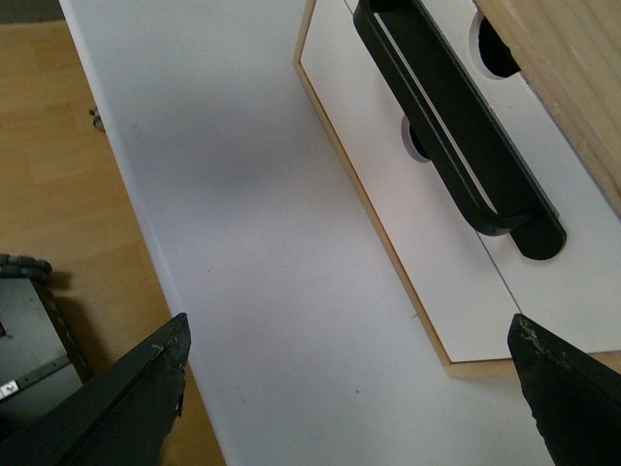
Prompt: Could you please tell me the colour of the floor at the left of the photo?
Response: The floor is a warm yellowish brown.

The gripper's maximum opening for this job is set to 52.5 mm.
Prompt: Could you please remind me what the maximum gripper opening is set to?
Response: 52.5 mm

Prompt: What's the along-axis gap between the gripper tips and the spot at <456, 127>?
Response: 146 millimetres

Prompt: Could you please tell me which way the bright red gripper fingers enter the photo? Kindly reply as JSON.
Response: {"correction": "The gripper fingers are black, not bright red.", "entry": "They come in from the lower left and lower right."}

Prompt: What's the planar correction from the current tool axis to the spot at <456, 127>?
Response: right 75 millimetres, then up 14 millimetres

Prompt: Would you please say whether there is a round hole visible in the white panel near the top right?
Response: Yes, there is.

